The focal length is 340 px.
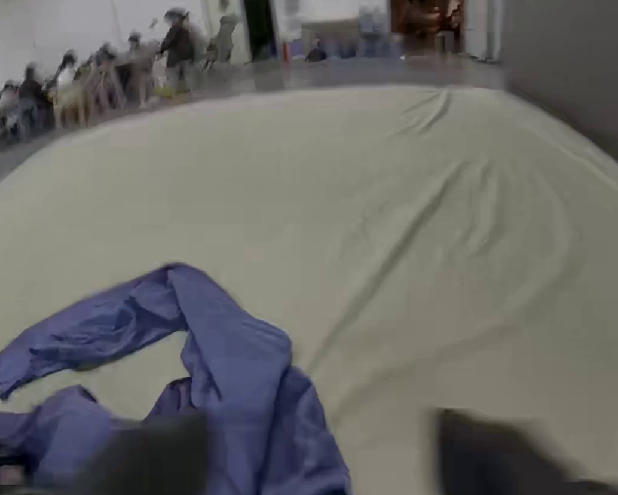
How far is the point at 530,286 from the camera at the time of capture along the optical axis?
320 millimetres

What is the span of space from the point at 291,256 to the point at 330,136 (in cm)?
41.9

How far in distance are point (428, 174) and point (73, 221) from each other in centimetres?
65.5

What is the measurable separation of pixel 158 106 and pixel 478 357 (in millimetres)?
4824

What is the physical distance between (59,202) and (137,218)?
1.055 feet

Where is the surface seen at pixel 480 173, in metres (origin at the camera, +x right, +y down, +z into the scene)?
(0.294, -0.130, 0.529)

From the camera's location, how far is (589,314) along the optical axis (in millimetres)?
274

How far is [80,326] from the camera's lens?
1.089ft

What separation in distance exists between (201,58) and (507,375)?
5406 mm

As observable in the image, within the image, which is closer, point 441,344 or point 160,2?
point 441,344

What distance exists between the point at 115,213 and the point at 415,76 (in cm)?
453.8

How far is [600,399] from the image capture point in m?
0.202

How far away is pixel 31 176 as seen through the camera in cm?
90.5

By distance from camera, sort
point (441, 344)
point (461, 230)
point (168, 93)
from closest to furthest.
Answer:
point (441, 344) → point (461, 230) → point (168, 93)

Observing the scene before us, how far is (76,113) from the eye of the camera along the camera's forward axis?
172.63 inches

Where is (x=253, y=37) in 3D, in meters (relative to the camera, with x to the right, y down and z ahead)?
(-1.131, -4.209, 5.967)

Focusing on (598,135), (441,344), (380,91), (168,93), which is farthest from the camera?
(168,93)

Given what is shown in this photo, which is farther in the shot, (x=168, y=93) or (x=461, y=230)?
(x=168, y=93)

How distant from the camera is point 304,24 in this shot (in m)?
5.384

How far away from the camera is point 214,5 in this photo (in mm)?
5416

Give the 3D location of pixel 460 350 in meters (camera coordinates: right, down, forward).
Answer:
(0.134, 0.090, 0.273)

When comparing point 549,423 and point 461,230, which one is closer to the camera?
point 549,423

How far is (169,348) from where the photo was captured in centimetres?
30.6
